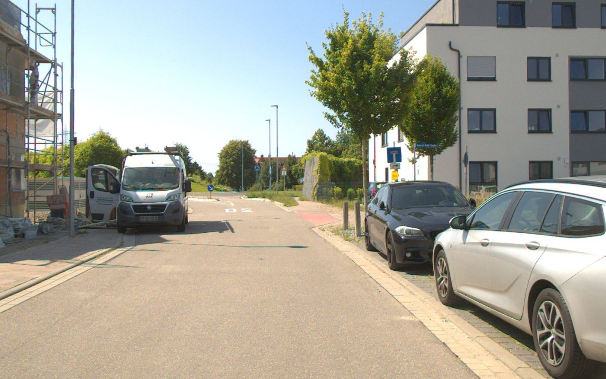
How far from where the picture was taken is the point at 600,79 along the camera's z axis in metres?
35.0

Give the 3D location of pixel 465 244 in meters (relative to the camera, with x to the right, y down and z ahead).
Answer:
(1.81, 0.58, 6.72)

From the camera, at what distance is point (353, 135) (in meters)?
18.0

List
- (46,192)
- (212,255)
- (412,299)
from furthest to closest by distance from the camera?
(46,192)
(212,255)
(412,299)

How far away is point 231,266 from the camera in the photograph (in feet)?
35.7

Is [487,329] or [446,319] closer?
[487,329]

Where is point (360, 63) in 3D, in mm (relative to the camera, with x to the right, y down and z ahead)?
(1661, -3479, 17311)

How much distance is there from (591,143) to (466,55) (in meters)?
8.75

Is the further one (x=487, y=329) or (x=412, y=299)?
(x=412, y=299)

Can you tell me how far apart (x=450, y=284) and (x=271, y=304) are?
219 centimetres

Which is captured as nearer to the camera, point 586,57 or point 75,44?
point 75,44

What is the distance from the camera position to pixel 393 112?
17625 millimetres

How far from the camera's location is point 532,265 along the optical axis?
5.03 metres

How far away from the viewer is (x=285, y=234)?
17735mm

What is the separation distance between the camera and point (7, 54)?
67.8 feet

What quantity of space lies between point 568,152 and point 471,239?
102 feet

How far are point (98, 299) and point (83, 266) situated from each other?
10.9 feet

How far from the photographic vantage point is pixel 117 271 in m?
10.2

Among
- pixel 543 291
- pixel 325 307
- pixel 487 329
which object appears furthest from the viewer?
pixel 325 307

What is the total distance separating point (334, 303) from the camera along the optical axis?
7650 mm

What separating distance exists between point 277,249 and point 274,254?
0.86 m

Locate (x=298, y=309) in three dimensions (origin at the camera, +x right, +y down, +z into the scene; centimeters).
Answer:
(-6, 136, 714)

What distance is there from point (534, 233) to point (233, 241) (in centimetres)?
1093
